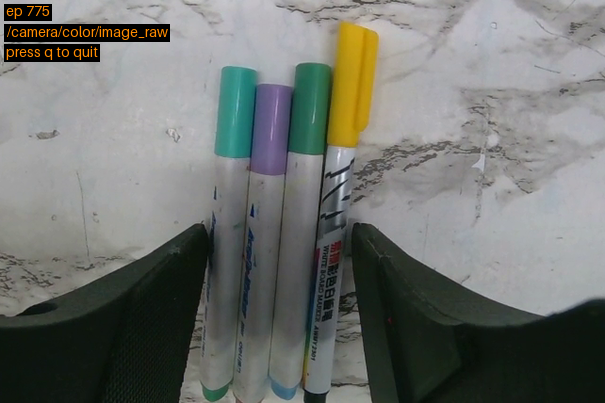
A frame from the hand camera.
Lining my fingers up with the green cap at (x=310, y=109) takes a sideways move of 1.1 centimeters right.
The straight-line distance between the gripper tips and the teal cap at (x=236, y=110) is 4.6 centimeters.
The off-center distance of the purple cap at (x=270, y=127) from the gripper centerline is 0.2 centimeters left.
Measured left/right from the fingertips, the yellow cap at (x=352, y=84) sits 2.5 centimeters right.
